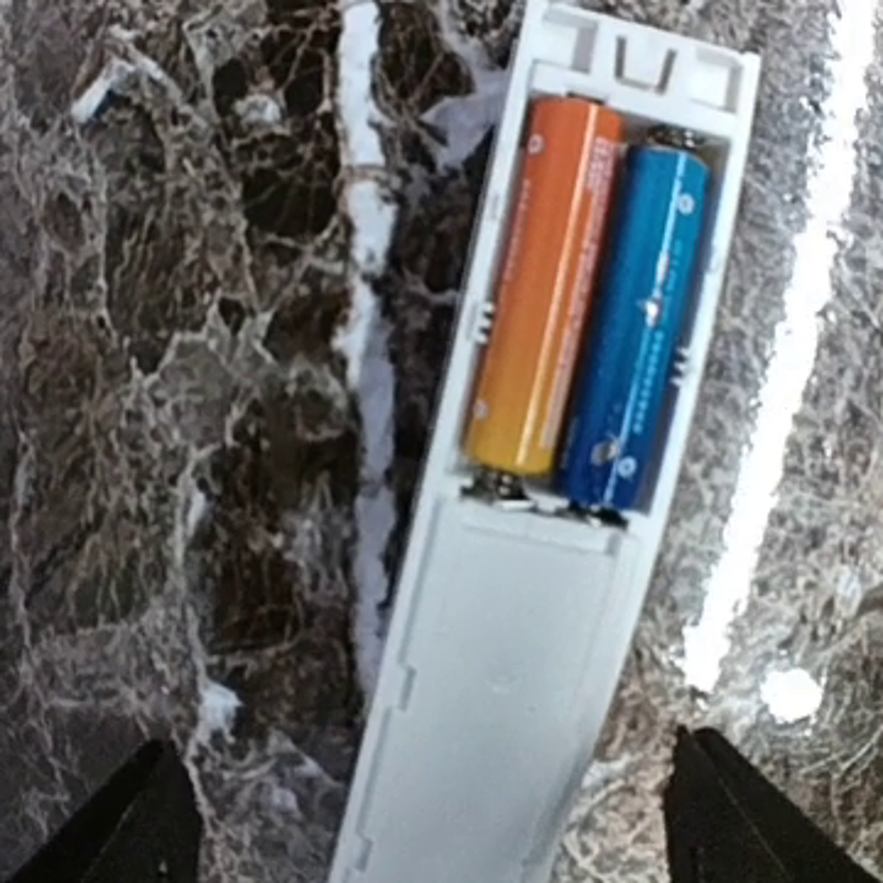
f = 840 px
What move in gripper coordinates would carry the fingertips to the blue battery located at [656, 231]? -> Right by 2.5 cm, up by 6.0 cm and forward by 2.7 cm.
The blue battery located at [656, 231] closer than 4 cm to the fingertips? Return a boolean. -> False
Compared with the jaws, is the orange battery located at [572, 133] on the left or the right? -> Right.
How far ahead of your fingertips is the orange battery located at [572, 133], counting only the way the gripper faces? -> About 3.1 cm.
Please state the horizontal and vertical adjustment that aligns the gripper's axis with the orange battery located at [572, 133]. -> Right by 1.5 cm and up by 7.0 cm.
